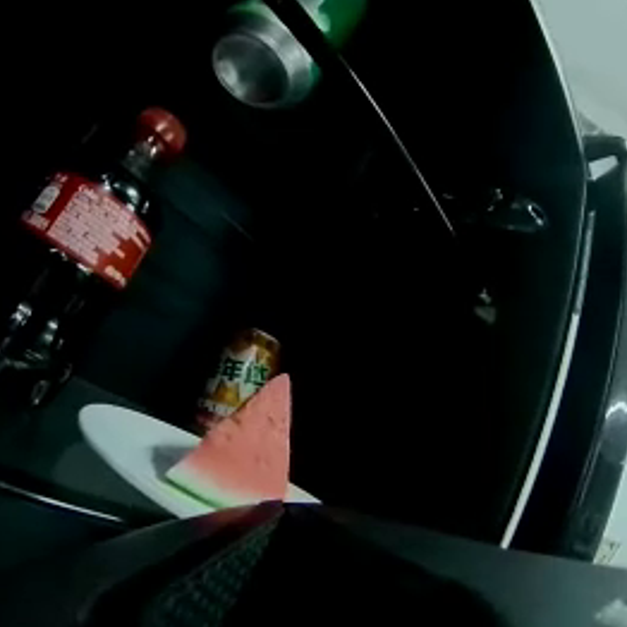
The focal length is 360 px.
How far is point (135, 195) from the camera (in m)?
0.152
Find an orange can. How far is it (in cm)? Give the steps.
Position in the image: (250, 357)
Edges: (197, 413), (271, 338)
Size in pixels = sqrt((271 - 197)**2 + (413 - 338)**2) = 105 px
Actual size ~ 9.9 cm
Distance = focal length * actual size / size in pixels = 360 * 9.9 / 105 = 33.9 cm
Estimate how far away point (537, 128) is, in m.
0.232
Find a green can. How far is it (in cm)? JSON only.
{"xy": [266, 68], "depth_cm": 16.0}
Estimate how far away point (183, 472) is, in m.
0.144
